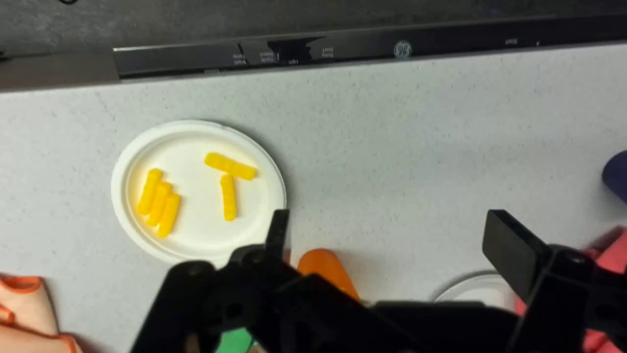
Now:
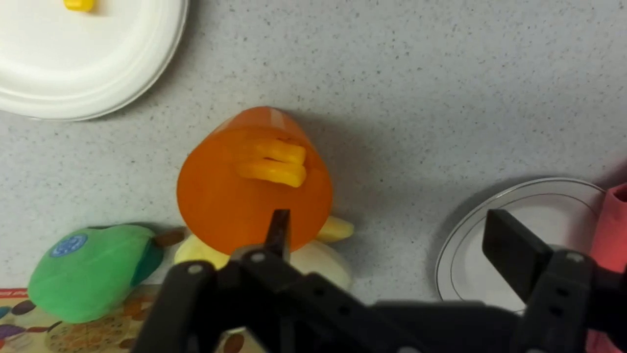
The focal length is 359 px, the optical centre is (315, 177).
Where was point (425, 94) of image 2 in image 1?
[408, 235]
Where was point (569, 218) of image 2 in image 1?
[502, 294]
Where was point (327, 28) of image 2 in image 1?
[352, 211]
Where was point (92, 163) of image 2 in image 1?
hidden
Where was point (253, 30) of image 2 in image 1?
[314, 215]
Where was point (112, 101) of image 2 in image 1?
hidden
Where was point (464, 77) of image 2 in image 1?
[429, 226]
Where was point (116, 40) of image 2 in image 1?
[245, 227]
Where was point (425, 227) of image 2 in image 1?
hidden
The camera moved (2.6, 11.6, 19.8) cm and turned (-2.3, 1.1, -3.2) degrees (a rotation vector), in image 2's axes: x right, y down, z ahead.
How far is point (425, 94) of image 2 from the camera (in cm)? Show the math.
In image 1: (408, 235)
Lens distortion: small
Without the rotation = (408, 235) rotated by (2.3, -1.1, 3.2) degrees = (397, 225)
Shift in y = 225 - 94 = 131 px
Pixels from centre = 225 - 177 = 48 px
Depth = (focal length * move down - pixels from centre * move ahead) / shift = (359 * 11.6 - 48 * 19.8) / 131 = (4164.4 - 950.4) / 131 = 3214 / 131 = 24.5 cm
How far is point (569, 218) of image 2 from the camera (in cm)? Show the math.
In image 1: (502, 294)
Lens distortion: small
Without the rotation = (502, 294) rotated by (2.3, -1.1, 3.2) degrees = (485, 287)
Shift in x = 485 - 569 = -84 px
Pixels from centre = 485 - 315 = 170 px
Depth = (focal length * move right - pixels from centre * move ahead) / shift = (359 * 2.6 - 170 * 19.8) / (-84) = (933.4 - 3366) / (-84) = -2432.6 / (-84) = 29.0 cm
